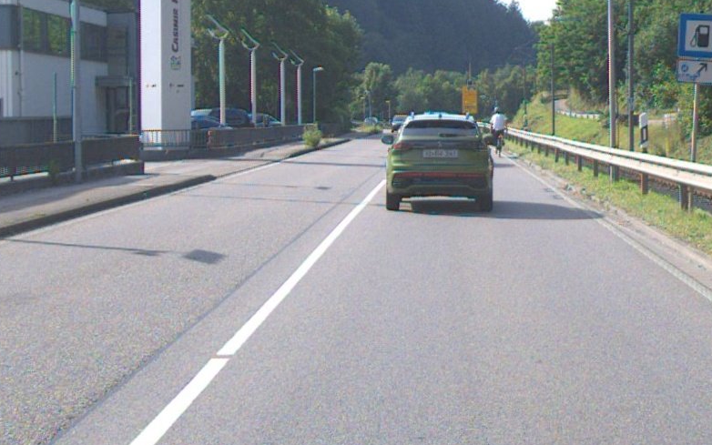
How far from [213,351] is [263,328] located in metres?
1.25

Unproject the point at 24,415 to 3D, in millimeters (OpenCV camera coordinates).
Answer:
(-1636, 905, 7558)

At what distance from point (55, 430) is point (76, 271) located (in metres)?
7.35

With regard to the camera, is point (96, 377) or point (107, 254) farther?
point (107, 254)

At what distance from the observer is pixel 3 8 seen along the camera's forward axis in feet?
181

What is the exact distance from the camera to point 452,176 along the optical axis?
73.0 feet

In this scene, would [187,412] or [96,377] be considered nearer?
[187,412]

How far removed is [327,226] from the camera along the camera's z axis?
20073 millimetres

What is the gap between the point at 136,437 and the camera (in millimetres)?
7139

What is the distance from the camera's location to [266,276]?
14.0m

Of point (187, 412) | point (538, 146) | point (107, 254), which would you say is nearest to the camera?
point (187, 412)

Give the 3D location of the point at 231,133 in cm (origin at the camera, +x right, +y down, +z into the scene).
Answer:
(-433, -301, 5212)

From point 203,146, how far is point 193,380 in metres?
41.2

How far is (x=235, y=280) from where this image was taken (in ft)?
44.5

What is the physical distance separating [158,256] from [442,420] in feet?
29.5

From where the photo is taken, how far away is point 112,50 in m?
74.8

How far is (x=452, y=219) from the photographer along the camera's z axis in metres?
21.3

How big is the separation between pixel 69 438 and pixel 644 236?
12.9m

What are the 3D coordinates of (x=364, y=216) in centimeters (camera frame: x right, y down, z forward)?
(14, -9, 2214)

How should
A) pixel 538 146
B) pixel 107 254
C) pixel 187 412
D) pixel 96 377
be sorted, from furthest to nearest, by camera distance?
pixel 538 146, pixel 107 254, pixel 96 377, pixel 187 412

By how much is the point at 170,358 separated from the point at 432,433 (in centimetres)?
273

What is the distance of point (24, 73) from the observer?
185 ft
